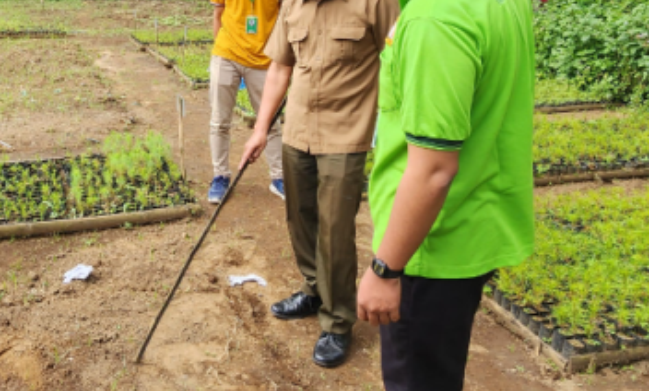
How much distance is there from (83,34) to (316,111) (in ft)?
35.3

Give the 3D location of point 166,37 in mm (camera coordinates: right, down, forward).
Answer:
(-2810, -2817, 11673)

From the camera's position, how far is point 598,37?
8.84 meters

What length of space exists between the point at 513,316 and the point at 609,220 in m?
1.53

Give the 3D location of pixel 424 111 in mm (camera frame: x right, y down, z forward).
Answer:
(236, -214, 1770)

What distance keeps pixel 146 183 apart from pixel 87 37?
8.24m

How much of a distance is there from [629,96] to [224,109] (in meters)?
5.28

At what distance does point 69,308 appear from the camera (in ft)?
11.4

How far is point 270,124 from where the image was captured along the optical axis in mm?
3283

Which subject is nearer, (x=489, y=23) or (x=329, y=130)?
(x=489, y=23)

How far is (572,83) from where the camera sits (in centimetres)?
900

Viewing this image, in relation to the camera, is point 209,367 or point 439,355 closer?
point 439,355

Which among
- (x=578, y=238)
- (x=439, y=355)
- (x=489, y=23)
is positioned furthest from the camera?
(x=578, y=238)

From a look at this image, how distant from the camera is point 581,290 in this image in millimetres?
3962

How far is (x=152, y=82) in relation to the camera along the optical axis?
8.66m

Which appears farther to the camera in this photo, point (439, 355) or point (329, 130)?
point (329, 130)

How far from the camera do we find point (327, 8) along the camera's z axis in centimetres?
310

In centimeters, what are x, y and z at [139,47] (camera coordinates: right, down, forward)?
(-319, -256, 1121)

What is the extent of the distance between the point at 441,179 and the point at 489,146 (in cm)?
21

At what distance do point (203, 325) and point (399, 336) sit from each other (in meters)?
1.58

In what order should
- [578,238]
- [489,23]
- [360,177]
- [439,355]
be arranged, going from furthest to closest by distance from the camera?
[578,238]
[360,177]
[439,355]
[489,23]

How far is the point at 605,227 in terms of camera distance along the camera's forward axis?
15.7 ft
